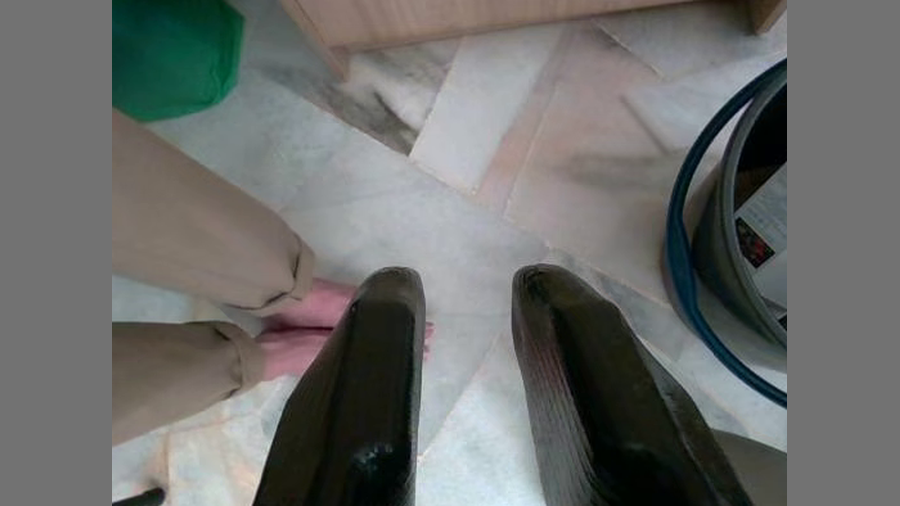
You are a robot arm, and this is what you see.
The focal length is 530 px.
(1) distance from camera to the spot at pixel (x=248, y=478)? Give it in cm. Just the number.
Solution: 69.1
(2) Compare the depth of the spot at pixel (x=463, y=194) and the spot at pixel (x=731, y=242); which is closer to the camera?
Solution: spot at pixel (x=731, y=242)
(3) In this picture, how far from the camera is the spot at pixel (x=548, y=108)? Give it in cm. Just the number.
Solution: 70.8
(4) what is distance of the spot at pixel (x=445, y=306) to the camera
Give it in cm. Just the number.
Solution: 68.4
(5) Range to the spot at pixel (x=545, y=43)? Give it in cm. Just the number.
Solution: 72.1
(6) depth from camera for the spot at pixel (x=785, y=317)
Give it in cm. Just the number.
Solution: 55.2
